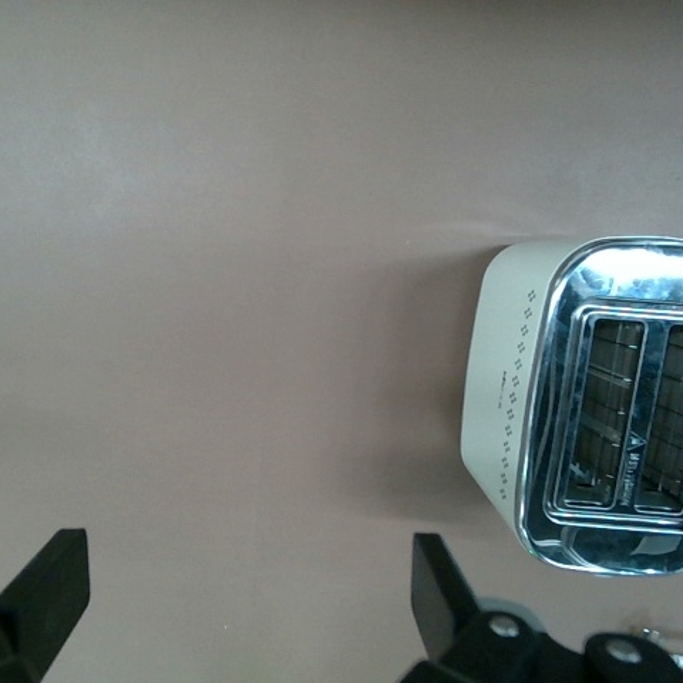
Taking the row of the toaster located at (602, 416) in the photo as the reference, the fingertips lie below it.
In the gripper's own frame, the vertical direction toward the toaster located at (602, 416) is down.
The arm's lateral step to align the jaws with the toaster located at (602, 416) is 25.3 cm right.
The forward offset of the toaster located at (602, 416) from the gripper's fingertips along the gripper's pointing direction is 25.3 cm.
